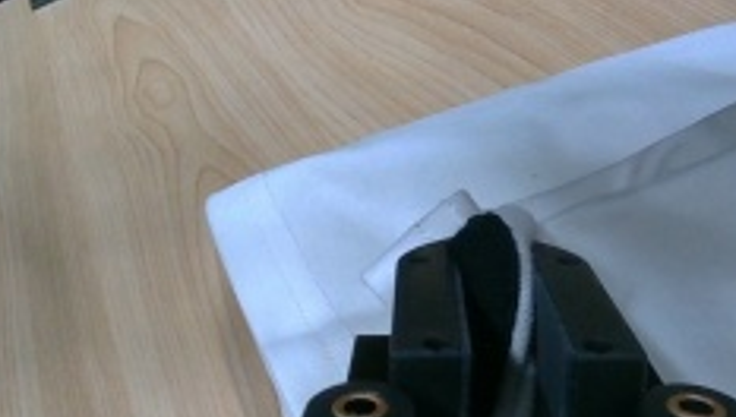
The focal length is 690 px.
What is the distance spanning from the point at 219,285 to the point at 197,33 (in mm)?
164

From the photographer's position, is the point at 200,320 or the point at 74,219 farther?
the point at 74,219

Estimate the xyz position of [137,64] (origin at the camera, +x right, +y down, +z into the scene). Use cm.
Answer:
(-10.7, -6.7, 33.6)

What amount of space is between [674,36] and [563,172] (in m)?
0.075

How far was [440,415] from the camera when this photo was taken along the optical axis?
73 millimetres

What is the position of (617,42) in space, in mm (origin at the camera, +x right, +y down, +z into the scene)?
(89, -59, 241)

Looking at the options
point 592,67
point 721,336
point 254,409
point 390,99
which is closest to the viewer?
point 721,336

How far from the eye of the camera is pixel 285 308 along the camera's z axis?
20.3cm

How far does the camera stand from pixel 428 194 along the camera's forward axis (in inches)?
8.41

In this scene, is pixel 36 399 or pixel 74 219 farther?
pixel 74 219

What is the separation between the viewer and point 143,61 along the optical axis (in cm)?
33.6

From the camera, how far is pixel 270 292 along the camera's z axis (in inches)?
8.23

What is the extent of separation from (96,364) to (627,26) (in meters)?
0.212

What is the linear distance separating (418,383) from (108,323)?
0.574 feet

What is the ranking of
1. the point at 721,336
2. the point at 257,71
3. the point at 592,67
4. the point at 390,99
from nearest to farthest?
the point at 721,336
the point at 592,67
the point at 390,99
the point at 257,71

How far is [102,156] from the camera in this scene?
0.955 feet

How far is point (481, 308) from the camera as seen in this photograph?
94mm

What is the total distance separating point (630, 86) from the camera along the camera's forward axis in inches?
8.52

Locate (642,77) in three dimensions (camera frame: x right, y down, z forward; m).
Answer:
(0.089, -0.042, 0.217)

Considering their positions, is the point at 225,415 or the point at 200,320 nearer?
the point at 225,415

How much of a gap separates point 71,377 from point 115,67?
0.573ft

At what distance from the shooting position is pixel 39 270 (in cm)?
25.4
